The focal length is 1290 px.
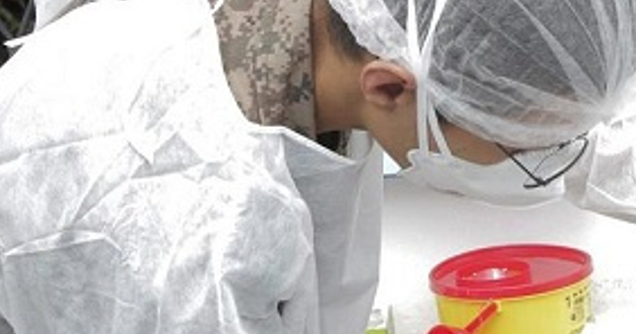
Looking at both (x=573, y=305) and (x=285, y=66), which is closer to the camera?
(x=285, y=66)

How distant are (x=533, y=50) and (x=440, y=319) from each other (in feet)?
3.85

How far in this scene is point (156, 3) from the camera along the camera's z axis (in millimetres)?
1298

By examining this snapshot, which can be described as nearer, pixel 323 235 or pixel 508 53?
pixel 508 53

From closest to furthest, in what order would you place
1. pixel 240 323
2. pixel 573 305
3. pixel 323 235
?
pixel 240 323
pixel 323 235
pixel 573 305

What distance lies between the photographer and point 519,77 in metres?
1.21

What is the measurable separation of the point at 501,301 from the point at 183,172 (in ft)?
3.74

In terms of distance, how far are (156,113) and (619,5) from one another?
1.45 ft

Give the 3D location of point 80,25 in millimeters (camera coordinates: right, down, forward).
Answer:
(-231, -137, 1305)

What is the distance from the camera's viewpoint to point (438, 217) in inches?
98.6

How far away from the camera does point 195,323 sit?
113 cm

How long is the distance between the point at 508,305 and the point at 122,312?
3.81 feet

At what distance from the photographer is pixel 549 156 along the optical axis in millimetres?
1417

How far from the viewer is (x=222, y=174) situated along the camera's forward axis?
1.16 m

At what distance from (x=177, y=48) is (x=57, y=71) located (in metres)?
0.11

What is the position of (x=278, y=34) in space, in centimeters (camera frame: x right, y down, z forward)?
(-4, -13, 126)

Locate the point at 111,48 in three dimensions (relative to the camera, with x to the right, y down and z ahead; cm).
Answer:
(-19, -11, 124)

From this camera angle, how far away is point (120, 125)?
118cm

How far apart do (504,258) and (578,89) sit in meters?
1.14

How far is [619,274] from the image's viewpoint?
2449mm

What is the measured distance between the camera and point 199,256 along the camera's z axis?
3.72ft

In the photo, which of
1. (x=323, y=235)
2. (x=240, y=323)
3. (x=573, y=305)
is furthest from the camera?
(x=573, y=305)
